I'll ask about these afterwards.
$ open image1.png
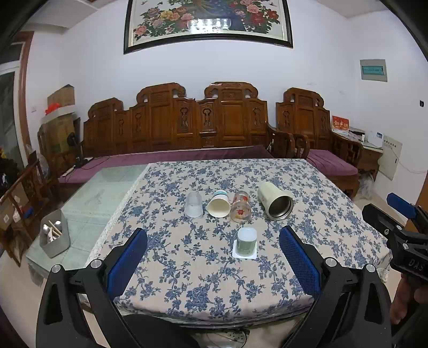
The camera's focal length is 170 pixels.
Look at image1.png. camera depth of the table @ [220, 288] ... 30.3cm.
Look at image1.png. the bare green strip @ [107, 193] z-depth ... 66.8cm.
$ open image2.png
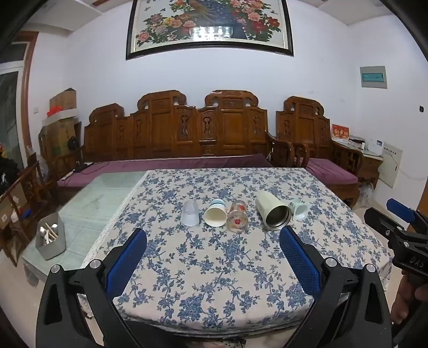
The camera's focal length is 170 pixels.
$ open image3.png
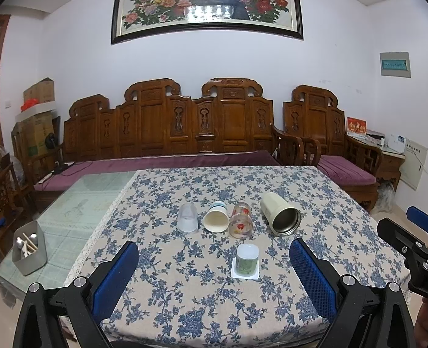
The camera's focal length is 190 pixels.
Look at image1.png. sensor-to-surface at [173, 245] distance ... 41.4cm.
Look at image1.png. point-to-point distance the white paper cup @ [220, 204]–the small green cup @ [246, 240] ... 17.4cm.
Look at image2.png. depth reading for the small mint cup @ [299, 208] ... 51.2cm.
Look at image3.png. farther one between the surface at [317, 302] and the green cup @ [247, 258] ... The green cup @ [247, 258].
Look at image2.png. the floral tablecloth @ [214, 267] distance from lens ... 36.4cm.
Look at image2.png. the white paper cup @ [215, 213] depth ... 49.6cm.
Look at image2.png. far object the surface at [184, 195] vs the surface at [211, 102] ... The surface at [211, 102].
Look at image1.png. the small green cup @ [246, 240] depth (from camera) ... 35.4cm.
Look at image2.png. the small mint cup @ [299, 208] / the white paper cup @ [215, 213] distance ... 29.3cm.
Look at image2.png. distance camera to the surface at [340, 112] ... 141.2cm.
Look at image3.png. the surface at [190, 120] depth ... 155.4cm.
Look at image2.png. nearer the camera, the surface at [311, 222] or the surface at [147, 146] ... The surface at [311, 222].
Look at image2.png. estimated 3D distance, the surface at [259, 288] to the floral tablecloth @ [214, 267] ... 12.3cm.
